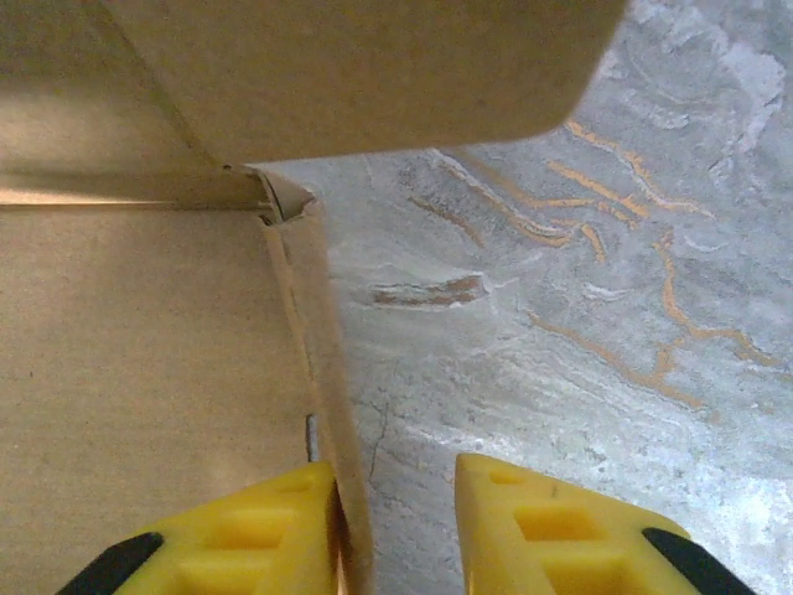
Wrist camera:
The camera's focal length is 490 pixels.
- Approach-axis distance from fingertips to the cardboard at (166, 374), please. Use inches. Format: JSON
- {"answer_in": 1.0}
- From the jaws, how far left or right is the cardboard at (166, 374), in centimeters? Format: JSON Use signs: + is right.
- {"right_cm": -5.6}
